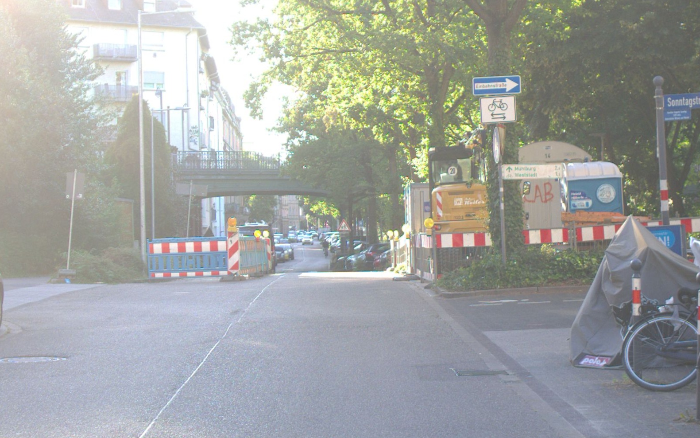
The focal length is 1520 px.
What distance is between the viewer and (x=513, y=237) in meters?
25.7

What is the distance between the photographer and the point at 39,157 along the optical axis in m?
43.9

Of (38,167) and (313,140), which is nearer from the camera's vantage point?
(38,167)

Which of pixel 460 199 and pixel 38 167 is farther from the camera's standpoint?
pixel 38 167

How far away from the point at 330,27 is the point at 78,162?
8.45m

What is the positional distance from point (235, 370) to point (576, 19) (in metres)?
24.6

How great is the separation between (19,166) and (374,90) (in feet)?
36.7

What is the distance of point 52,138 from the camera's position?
144 feet

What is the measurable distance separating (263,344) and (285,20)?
2515 centimetres

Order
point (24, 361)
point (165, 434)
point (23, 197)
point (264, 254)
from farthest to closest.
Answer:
point (23, 197)
point (264, 254)
point (24, 361)
point (165, 434)

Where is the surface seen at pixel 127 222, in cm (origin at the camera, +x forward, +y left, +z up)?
(5229, 769, -11)

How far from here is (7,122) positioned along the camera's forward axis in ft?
138

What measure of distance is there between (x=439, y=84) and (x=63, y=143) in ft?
37.0

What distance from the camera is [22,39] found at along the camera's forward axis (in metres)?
42.6

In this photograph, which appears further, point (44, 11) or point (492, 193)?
point (44, 11)

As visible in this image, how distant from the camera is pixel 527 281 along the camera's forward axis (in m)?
24.9

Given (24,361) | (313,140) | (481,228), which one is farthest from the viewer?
(313,140)

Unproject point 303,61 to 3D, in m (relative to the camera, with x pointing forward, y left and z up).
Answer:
(41.12, 1.28, 4.24)

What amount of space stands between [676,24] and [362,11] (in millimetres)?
8724

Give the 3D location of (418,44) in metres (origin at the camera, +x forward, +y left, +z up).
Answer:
(37.30, -1.68, 4.26)

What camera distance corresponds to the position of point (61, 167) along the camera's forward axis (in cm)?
4398

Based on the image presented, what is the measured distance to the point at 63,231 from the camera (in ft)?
156

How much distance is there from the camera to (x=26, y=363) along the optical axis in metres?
16.1
